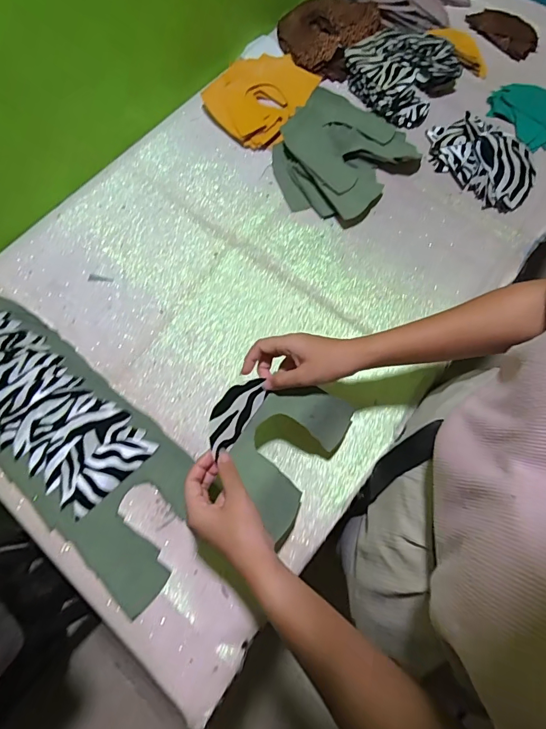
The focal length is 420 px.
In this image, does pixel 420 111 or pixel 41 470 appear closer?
pixel 41 470

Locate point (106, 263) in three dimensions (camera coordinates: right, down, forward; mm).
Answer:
(-242, -154, 624)

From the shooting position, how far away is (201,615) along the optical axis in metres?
0.493

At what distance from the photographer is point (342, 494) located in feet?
1.680

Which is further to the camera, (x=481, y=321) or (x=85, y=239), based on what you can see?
(x=85, y=239)

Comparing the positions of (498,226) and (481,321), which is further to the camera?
(498,226)

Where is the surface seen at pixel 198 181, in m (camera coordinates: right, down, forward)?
(-0.117, -0.295, 0.641)

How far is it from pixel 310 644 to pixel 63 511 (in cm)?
32.1

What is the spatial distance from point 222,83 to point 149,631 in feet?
2.475

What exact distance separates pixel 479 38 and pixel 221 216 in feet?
1.918

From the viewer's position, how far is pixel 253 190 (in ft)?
2.072

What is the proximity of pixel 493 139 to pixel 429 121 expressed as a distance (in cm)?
11.1

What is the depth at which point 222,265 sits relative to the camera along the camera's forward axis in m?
0.604

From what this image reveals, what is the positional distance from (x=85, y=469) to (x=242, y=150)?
51.3 cm

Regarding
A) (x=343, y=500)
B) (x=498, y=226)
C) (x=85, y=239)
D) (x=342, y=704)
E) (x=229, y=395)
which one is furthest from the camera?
(x=85, y=239)

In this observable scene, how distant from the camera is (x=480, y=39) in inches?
25.62

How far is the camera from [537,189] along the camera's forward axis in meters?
0.571

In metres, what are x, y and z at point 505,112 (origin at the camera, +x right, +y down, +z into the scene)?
(0.390, -0.423, 0.611)

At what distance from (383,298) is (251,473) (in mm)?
294

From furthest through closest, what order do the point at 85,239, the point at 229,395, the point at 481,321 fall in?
the point at 85,239 > the point at 229,395 > the point at 481,321

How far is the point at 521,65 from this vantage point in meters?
0.633

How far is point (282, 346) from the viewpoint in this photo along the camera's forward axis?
0.443 m

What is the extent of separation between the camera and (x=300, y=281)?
23.11 inches
